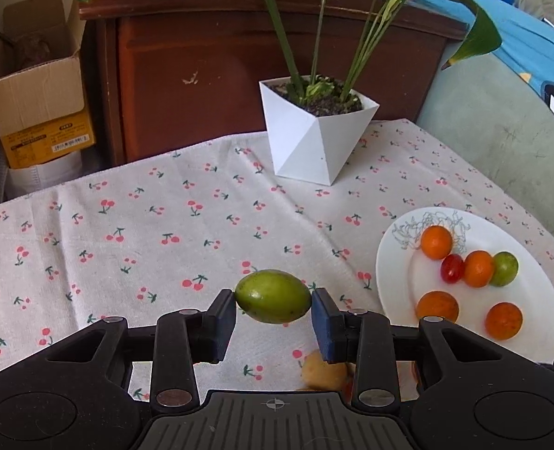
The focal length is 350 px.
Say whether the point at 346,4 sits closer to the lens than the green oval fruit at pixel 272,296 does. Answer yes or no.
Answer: No
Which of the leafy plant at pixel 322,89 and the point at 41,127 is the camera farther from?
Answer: The point at 41,127
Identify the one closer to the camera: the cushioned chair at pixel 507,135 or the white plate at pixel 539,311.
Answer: The white plate
